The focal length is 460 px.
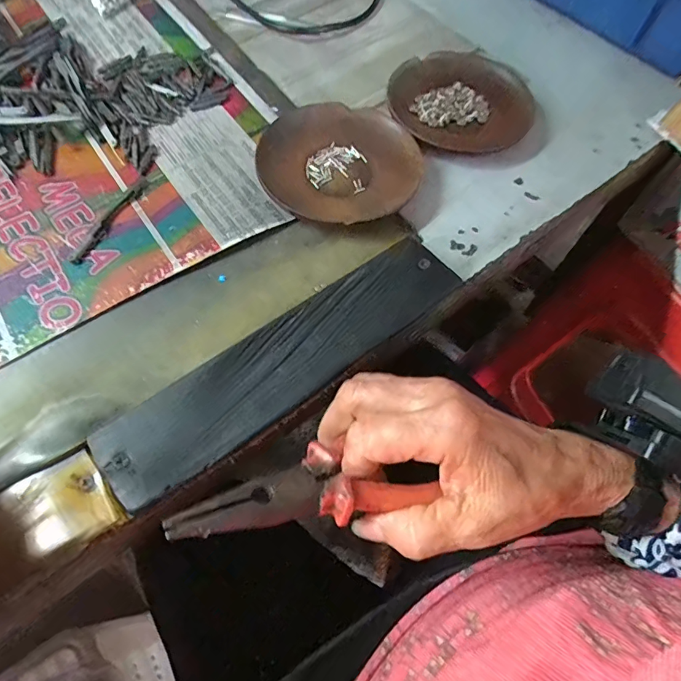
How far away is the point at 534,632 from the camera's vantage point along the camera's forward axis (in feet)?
0.761

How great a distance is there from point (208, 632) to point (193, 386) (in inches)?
11.15

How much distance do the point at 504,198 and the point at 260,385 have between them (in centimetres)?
23.1

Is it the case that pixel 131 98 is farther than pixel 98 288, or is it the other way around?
pixel 131 98

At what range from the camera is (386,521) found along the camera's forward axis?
0.208m

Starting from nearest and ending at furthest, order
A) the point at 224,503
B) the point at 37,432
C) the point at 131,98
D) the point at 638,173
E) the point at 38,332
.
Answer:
the point at 224,503 < the point at 37,432 < the point at 38,332 < the point at 131,98 < the point at 638,173

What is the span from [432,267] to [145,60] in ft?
1.004

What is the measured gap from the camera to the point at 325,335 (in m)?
0.271

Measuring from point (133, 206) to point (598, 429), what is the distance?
0.319m

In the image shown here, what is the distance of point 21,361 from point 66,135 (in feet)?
0.604

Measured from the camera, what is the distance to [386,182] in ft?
1.081

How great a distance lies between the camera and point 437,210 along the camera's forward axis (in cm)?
33.0

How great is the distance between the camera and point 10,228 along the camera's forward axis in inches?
12.17

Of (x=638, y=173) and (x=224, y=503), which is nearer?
(x=224, y=503)

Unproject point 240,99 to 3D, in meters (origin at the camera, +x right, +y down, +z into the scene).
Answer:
(-0.080, -0.193, 0.372)

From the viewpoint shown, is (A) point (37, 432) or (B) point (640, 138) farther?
(B) point (640, 138)

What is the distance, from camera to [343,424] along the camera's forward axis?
23.3 cm

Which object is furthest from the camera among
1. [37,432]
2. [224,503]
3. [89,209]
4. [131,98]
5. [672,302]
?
[672,302]

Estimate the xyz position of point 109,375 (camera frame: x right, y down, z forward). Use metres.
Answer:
(-0.131, 0.020, 0.262)

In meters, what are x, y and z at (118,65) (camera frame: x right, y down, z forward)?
(-0.184, -0.229, 0.386)

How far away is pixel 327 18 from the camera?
17.17 inches

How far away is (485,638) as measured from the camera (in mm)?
243

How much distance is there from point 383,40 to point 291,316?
297 mm
